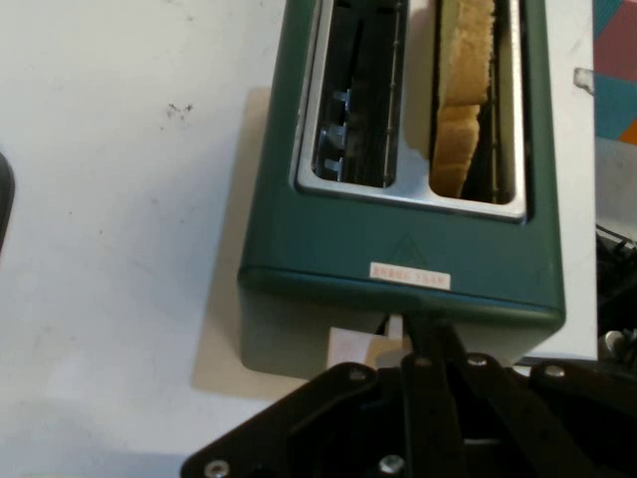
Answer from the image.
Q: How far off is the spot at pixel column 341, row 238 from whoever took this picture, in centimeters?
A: That's 22.4 centimeters.
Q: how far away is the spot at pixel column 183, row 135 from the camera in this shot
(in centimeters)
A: 42.7 centimeters or so.
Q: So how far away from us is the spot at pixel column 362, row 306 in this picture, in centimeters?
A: Roughly 22.0 centimeters from the viewpoint.
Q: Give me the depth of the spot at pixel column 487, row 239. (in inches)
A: Depth: 9.1 inches.
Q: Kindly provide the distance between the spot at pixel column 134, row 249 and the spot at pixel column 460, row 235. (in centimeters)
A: Straight line: 23.3 centimeters.
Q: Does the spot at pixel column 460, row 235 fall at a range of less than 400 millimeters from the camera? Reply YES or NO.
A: YES
